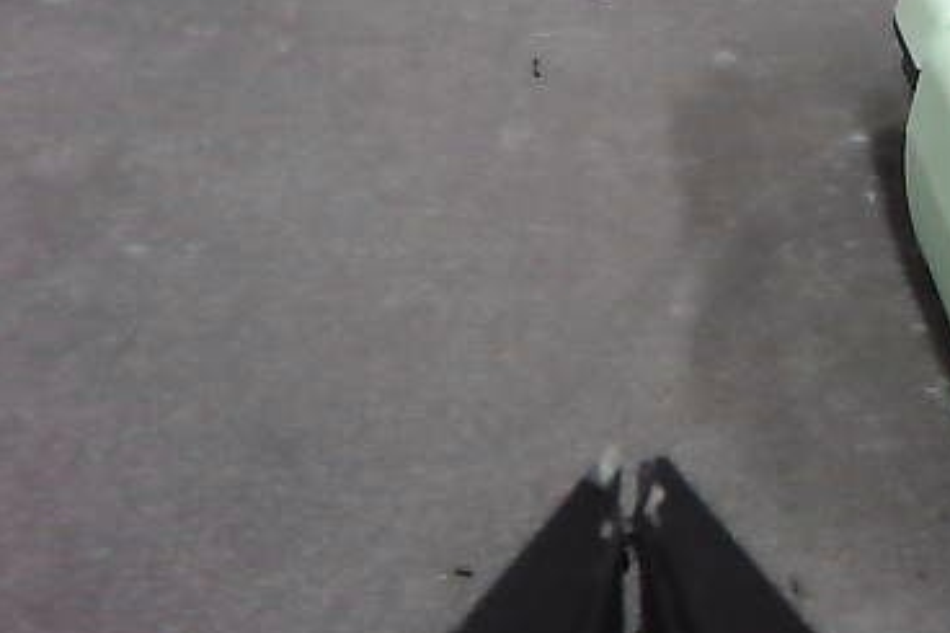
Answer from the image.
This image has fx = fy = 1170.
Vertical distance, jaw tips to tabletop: 12 centimeters
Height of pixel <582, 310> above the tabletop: 0 centimeters
